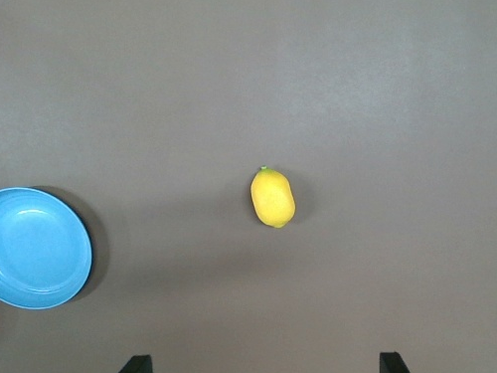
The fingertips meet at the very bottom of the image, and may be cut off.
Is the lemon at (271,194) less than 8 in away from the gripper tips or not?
no
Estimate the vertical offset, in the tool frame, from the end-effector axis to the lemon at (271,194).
up 1.9 in
